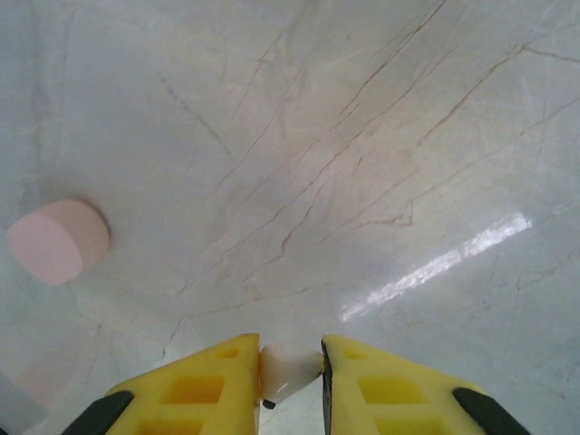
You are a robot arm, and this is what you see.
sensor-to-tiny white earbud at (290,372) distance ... 8.5 centimetres
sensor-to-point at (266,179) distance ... 14.9 centimetres
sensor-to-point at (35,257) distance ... 19.6 centimetres
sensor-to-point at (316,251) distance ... 15.7 centimetres
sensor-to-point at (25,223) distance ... 18.3 centimetres
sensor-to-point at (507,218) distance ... 12.2 centimetres
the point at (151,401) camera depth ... 6.1 centimetres
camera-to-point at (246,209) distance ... 16.0 centimetres
